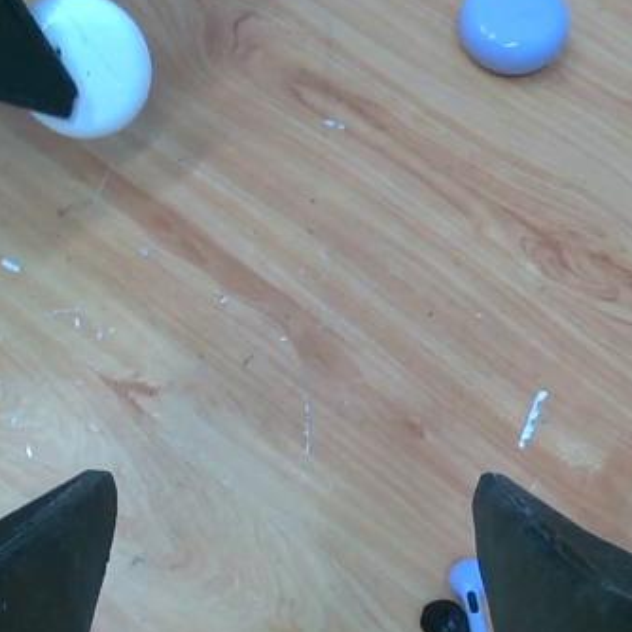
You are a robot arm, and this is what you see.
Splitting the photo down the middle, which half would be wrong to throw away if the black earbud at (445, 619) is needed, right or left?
right
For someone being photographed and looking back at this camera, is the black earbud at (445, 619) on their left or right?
left
